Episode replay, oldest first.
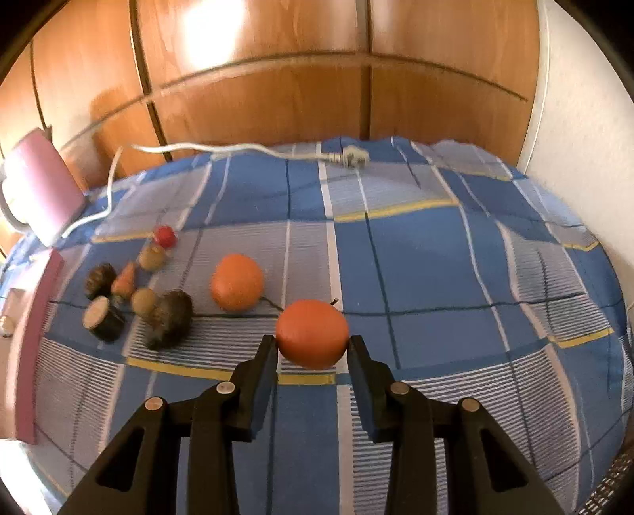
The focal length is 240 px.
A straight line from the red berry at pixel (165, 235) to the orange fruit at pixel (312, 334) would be 195 mm long.
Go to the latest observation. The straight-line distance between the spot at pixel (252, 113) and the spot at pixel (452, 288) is 396 mm.
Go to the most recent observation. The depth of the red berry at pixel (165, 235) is 216 mm.
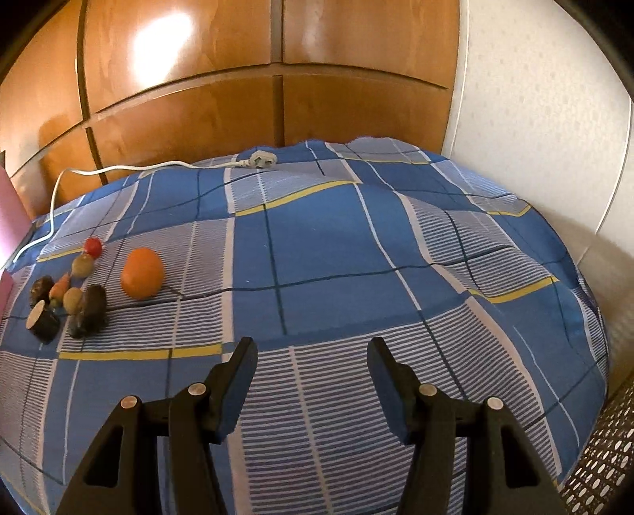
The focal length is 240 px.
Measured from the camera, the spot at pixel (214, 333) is 146 mm away.
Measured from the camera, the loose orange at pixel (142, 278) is 146 mm away.
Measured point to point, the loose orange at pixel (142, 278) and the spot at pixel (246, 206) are 137 mm apart.
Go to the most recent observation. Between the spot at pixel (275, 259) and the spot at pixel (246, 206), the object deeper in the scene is the spot at pixel (246, 206).
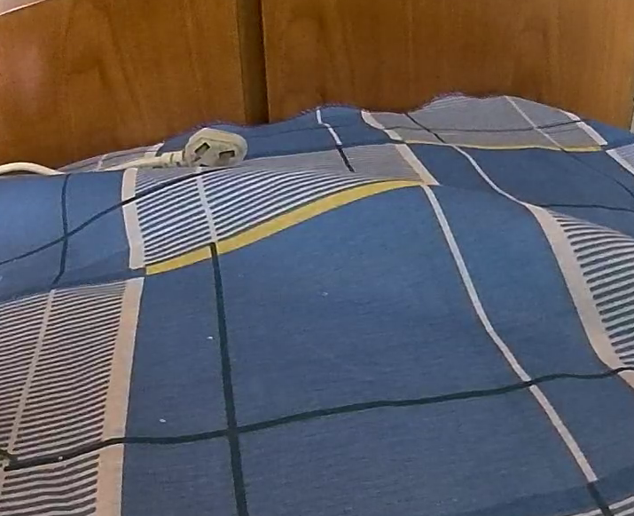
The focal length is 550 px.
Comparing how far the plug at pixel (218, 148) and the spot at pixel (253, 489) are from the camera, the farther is the plug at pixel (218, 148).
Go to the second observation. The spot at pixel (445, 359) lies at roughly 132 mm from the camera.
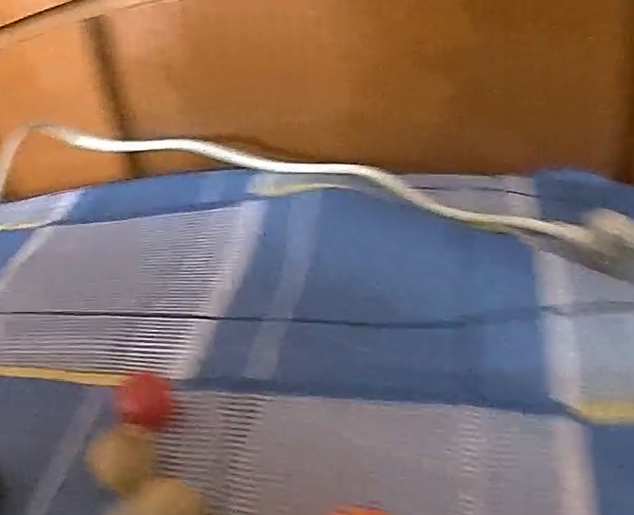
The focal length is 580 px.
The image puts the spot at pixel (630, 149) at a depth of 381 mm.
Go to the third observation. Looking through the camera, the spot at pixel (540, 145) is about 390 mm away.
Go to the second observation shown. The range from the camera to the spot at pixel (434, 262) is 199 mm.
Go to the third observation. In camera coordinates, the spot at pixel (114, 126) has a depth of 430 mm.
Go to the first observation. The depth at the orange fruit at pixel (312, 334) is 115 mm.
